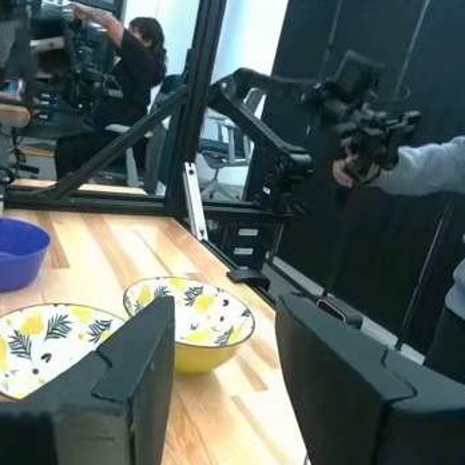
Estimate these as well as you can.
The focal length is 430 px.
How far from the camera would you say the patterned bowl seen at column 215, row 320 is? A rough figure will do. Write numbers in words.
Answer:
forty-four centimetres
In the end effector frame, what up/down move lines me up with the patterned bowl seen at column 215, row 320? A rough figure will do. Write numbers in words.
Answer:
down seventeen centimetres
